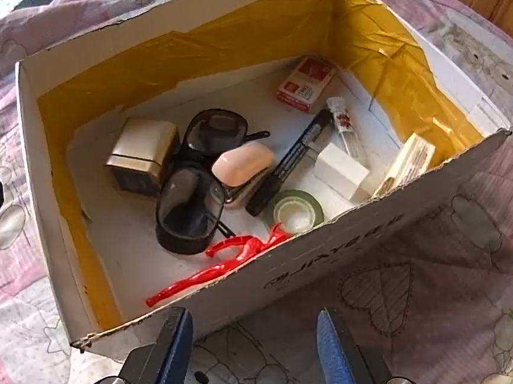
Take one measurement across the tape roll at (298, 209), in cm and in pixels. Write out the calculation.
Real size: about 4.1 cm
Opposite edges: (274, 221), (315, 199)
Apparent size = sqrt((315 - 274)^2 + (221 - 199)^2) = 47 px
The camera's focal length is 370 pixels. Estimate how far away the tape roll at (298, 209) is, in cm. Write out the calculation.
Distance from the camera = focal length * real size / apparent size = 370 * 4.1 / 47 = 32.3 cm
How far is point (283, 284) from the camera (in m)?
0.223
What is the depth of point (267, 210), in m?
0.305
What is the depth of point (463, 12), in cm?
46.7
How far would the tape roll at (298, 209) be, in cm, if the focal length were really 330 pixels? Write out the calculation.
Distance from the camera = focal length * real size / apparent size = 330 * 4.1 / 47 = 28.8 cm
